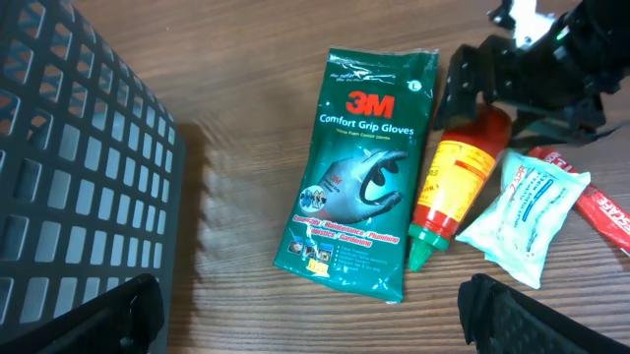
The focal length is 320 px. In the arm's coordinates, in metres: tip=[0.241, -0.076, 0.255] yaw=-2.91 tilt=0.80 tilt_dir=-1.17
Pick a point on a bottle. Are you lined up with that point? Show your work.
Bottle: pixel (473, 143)
Spot straight below the gripper: (358, 289)
Error right in the image ≈ 0.116 m
Error up in the image ≈ 0.131 m
Image right, in the arm's axes = (cos(yaw), sin(yaw)) = (cos(-2.91), sin(-2.91)) = (-0.973, -0.230)
Image up, in the arm's axes = (-sin(yaw), cos(yaw)) = (0.230, -0.973)
Move = error right · image right + error up · image up = 0.116 · (-0.973, -0.230) + 0.131 · (0.230, -0.973) = (-0.083, -0.154) m
New position = tip + move = (0.241, -0.076) + (-0.083, -0.154) = (0.158, -0.230) m
Distance to move = √((-0.083)² + (-0.154)²) = 0.175 m
Lined up (within 0.02 m)? 0.175 ≥ 0.02, so no
